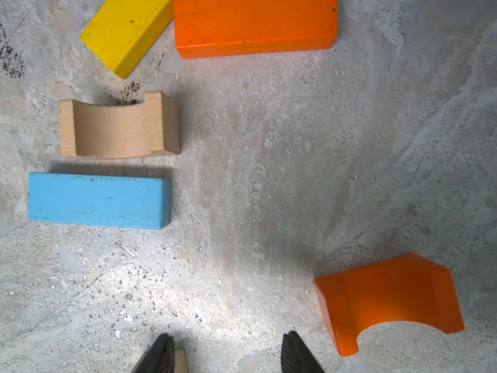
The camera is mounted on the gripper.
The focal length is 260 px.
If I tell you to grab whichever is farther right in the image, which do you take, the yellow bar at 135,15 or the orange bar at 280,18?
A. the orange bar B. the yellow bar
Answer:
A
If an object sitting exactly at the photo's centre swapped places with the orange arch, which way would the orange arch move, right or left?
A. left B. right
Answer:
A
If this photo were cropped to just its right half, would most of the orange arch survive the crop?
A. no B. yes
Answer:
B
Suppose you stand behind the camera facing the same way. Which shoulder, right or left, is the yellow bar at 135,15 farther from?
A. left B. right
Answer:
B
